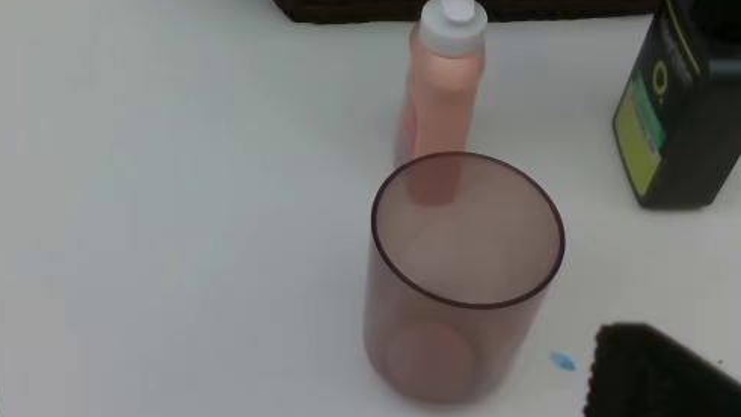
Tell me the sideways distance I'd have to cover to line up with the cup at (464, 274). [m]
right: 0.085

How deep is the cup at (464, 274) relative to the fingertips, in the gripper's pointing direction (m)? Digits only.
0.244

